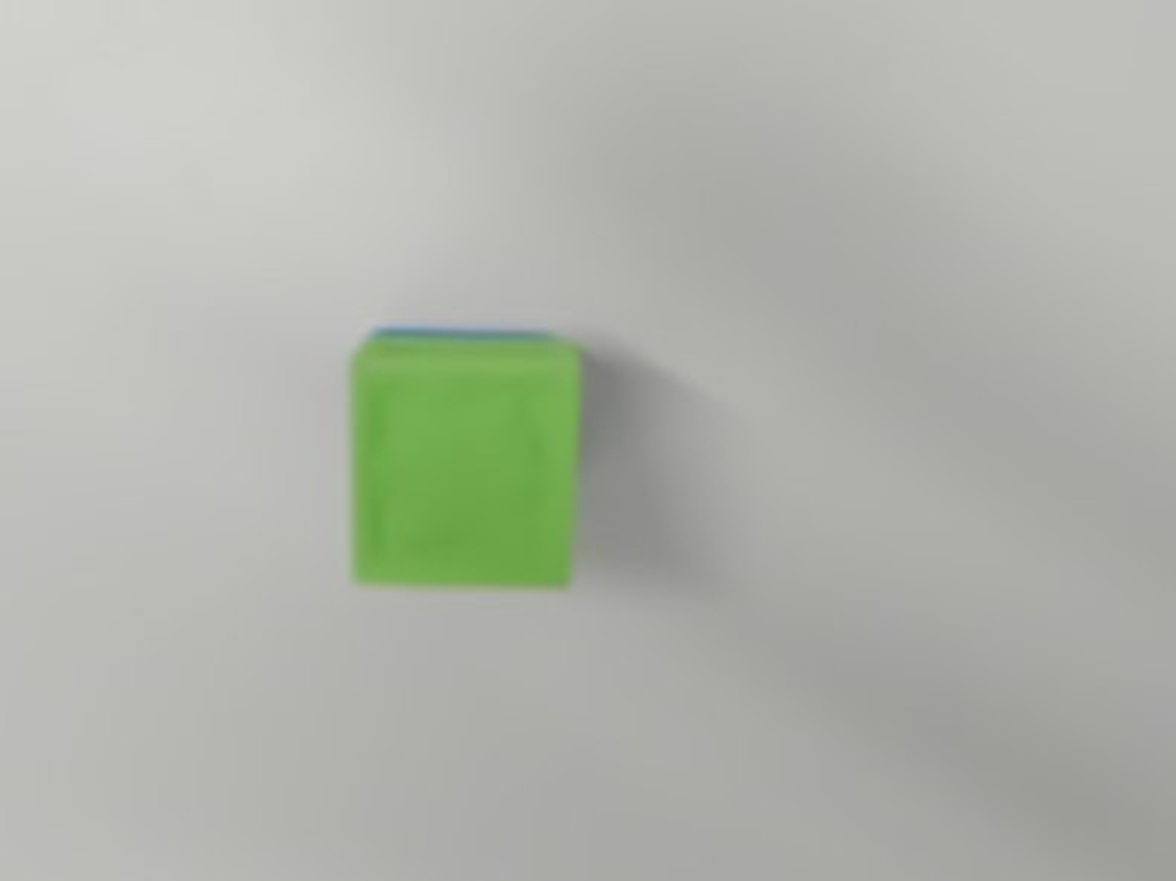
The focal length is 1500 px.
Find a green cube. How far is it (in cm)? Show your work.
Position in the image: (462, 415)
Endpoints: (355, 458), (576, 458)
Apparent size = 576 - 355 = 221 px
Actual size ~ 5.3 cm
Depth = focal length * actual size / apparent size = 1500 * 5.3 / 221 = 36.0 cm
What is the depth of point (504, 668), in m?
0.48
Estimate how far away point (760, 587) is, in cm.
47.5
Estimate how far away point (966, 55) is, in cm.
43.2
